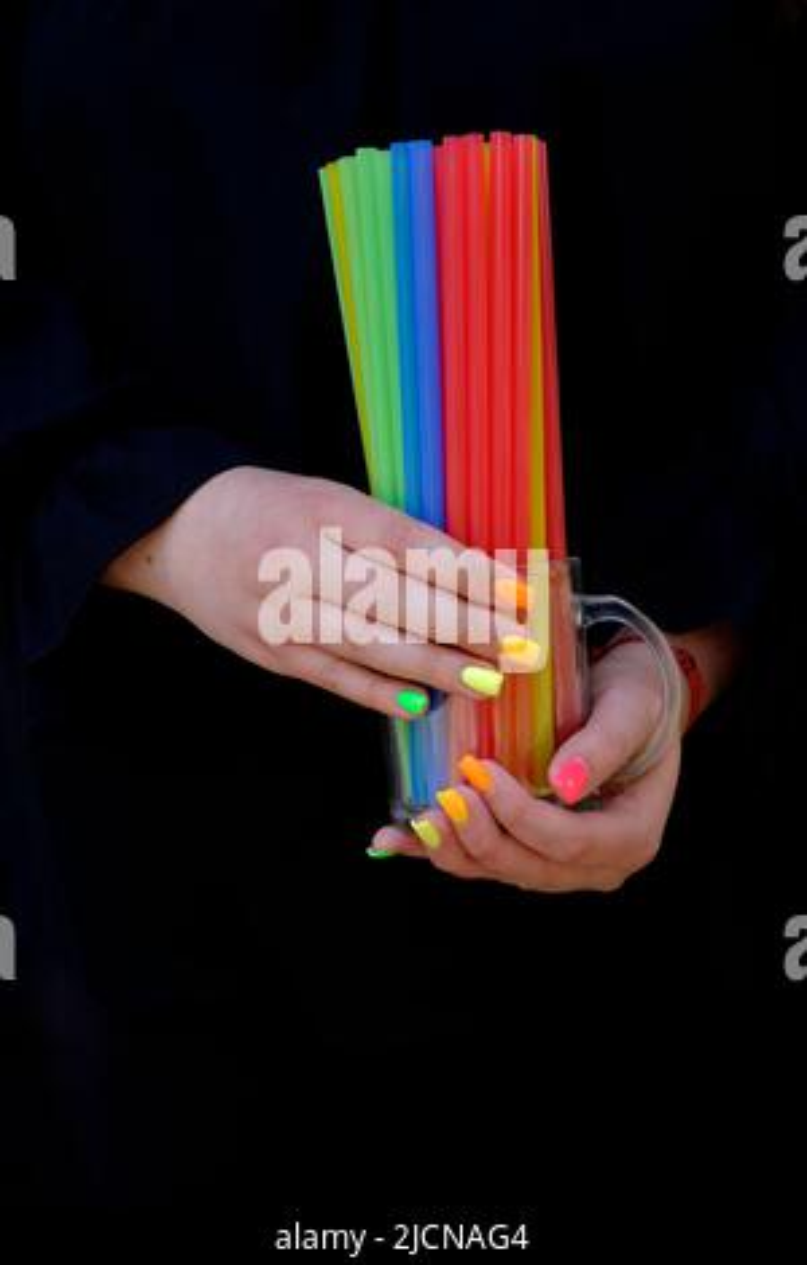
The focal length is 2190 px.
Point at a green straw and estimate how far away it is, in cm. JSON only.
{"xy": [377, 327], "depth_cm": 77.9}
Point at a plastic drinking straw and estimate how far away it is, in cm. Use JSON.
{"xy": [429, 415], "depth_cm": 77.5}
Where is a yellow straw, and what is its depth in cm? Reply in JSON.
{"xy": [542, 539], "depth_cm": 79.1}
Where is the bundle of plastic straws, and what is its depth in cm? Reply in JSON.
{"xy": [461, 380], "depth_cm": 77.0}
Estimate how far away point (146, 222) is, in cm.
90.1
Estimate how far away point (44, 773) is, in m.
0.93
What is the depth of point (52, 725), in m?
0.93
